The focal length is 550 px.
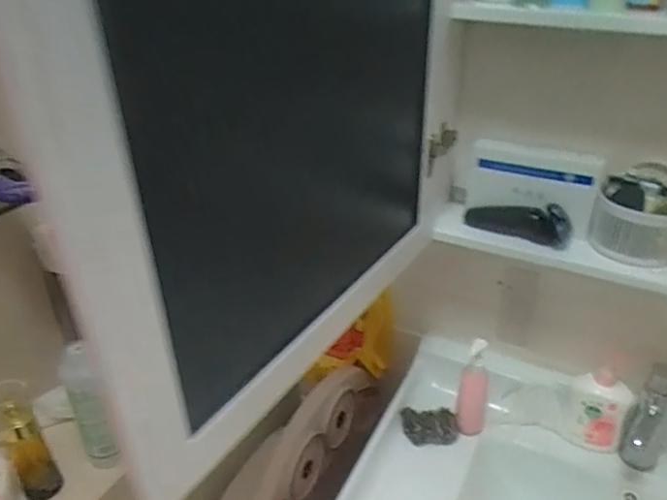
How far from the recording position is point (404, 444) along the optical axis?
90.1 cm

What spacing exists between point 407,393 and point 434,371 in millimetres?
69

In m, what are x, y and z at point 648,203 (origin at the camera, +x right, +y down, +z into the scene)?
(0.421, -0.063, 0.709)

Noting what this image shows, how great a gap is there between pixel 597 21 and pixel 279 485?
76.8 cm

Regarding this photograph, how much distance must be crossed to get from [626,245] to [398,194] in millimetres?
321

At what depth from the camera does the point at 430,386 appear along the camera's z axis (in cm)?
100.0

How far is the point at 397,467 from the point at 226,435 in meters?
0.454

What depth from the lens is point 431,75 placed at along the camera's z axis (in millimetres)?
675

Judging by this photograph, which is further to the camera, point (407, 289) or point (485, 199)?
point (407, 289)

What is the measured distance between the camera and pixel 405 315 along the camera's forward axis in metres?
1.031

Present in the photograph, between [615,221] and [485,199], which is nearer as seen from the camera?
[615,221]

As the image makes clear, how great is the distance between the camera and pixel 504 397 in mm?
962

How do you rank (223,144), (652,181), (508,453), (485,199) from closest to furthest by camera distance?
1. (223,144)
2. (652,181)
3. (485,199)
4. (508,453)

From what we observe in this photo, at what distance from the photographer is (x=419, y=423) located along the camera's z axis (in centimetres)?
90.5

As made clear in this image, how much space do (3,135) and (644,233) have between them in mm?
852

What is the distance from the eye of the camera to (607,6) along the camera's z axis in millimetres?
632

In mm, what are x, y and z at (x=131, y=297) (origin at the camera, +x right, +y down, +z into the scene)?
(-158, 38, 439)

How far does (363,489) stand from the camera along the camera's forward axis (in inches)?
32.43

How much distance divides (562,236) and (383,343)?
1.404 feet

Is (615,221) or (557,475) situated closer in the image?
(615,221)

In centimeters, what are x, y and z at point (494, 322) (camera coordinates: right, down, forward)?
(29.3, 13.1, 97.4)

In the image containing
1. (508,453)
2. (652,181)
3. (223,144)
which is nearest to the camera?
(223,144)

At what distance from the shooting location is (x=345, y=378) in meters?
1.024
